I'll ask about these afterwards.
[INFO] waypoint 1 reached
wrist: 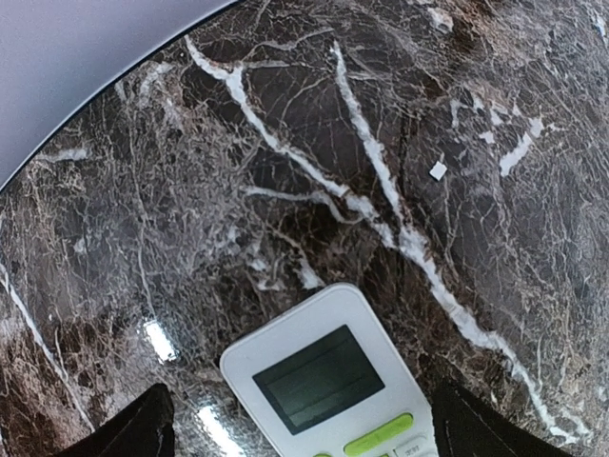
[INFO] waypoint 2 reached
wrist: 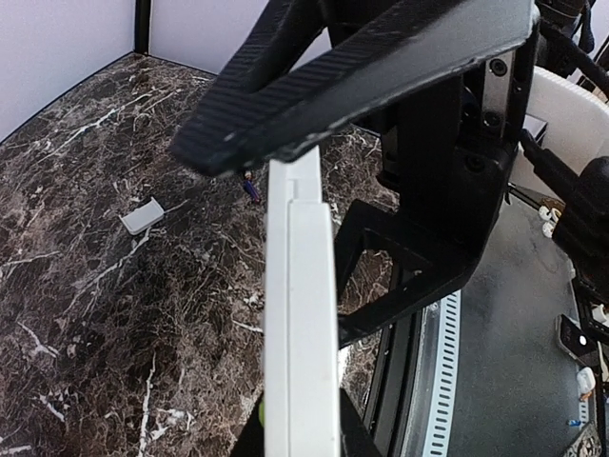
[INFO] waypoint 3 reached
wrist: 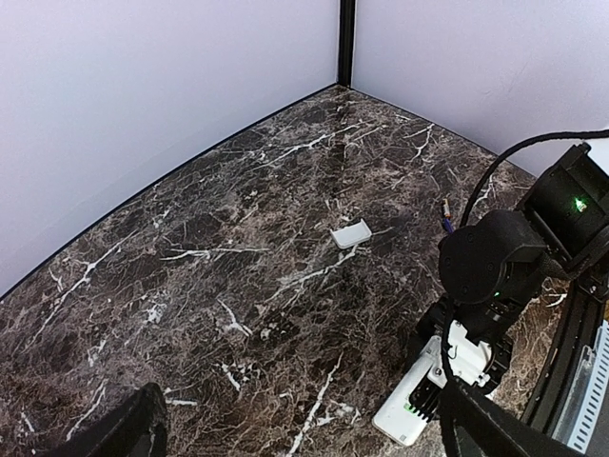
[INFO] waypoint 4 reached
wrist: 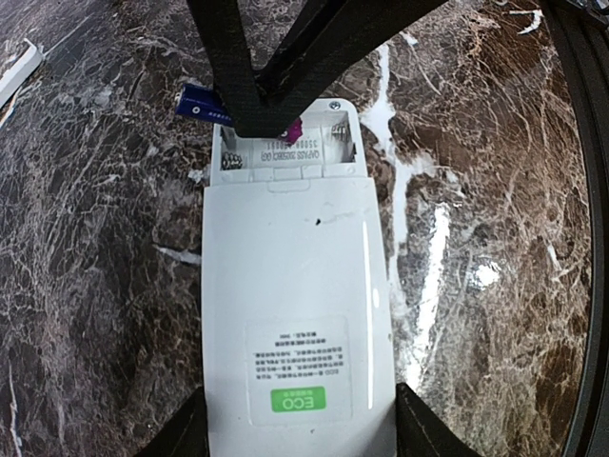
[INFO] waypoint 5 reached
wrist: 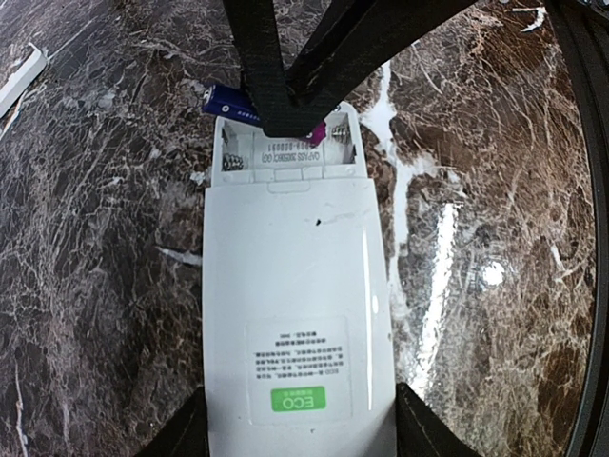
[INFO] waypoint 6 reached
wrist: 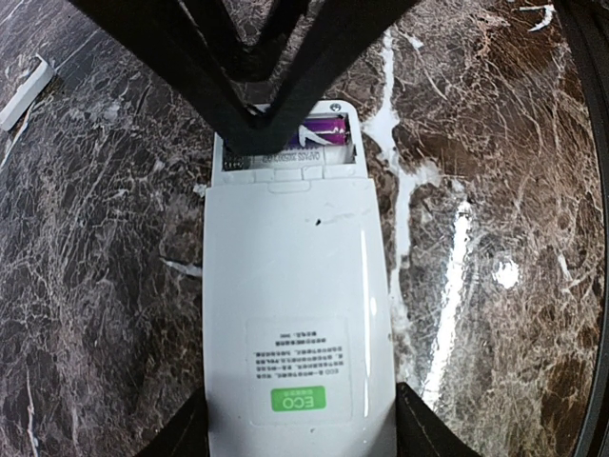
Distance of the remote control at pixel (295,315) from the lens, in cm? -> 8.8
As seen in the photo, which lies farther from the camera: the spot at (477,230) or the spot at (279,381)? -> spot at (477,230)
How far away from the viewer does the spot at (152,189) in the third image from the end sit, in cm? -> 11.9
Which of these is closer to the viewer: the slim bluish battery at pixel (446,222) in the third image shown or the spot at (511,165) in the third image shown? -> slim bluish battery at pixel (446,222) in the third image shown
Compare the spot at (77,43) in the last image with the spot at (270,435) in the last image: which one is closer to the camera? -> spot at (270,435) in the last image
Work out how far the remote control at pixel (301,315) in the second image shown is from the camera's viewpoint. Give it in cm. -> 6.6
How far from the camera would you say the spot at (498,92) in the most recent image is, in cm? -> 12.3
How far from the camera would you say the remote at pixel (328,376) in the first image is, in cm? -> 10.7
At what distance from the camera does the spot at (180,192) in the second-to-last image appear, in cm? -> 12.0
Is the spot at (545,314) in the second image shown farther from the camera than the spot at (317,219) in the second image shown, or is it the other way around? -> spot at (545,314) in the second image shown
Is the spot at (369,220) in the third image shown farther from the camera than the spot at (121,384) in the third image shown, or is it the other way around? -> spot at (369,220) in the third image shown
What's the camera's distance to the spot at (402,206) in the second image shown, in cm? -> 14.3
